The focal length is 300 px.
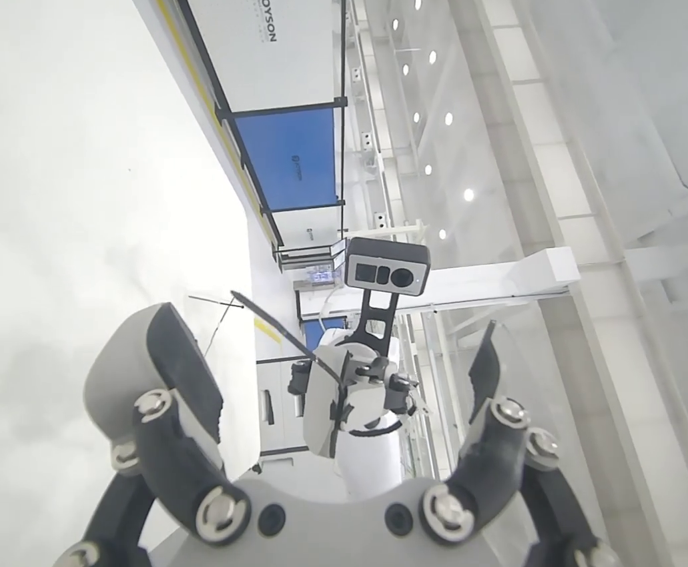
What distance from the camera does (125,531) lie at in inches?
2.60

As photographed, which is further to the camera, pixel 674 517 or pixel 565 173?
pixel 565 173

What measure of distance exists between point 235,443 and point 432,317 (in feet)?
14.820

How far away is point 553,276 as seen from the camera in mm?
2506

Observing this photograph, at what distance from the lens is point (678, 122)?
2.259 m

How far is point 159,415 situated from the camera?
7.1 centimetres

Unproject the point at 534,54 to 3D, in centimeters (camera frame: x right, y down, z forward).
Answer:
(194.7, -236.8, 323.2)

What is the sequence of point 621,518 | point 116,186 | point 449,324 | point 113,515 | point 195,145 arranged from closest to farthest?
point 113,515 < point 116,186 < point 195,145 < point 621,518 < point 449,324

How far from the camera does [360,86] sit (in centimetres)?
492.0

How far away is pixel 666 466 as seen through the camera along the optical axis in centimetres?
222.8

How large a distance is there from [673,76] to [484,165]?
1557 mm

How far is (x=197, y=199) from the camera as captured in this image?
0.474 m

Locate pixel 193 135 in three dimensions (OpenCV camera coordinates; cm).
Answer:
(-24.3, -23.7, 46.7)

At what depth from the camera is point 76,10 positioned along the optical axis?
9.57 inches

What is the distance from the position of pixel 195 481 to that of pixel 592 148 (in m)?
3.712

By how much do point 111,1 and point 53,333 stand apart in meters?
0.333

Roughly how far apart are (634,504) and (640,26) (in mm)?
3738

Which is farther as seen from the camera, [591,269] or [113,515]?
[591,269]

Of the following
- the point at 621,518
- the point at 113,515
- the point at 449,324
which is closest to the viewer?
the point at 113,515

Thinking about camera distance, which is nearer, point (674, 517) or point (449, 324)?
point (674, 517)

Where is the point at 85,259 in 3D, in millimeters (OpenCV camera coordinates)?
(-212, -20, 231)

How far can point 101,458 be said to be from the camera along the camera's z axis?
0.225m

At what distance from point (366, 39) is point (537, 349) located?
210.11 inches
